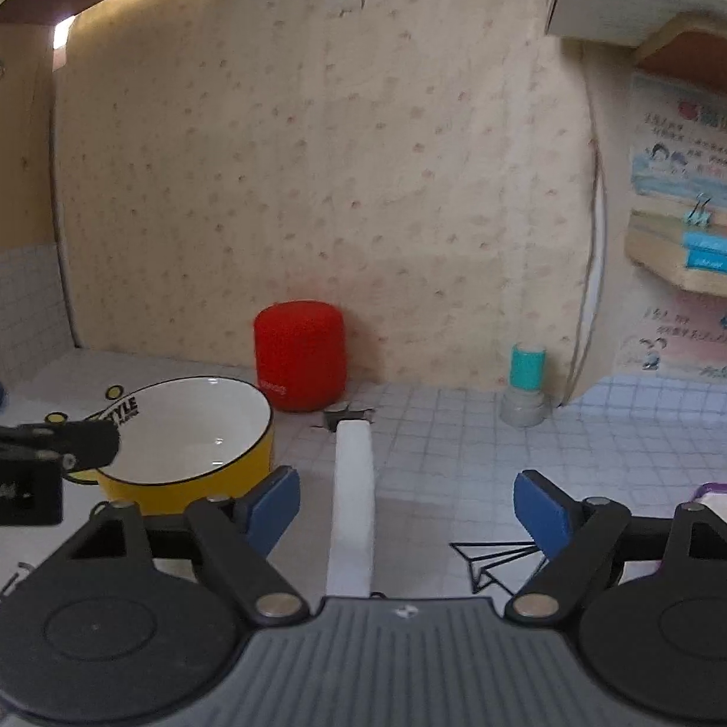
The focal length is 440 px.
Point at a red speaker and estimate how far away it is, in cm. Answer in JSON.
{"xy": [298, 337], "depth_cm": 33.9}
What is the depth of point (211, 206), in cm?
37.0
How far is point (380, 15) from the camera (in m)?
0.270
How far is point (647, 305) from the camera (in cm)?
31.9
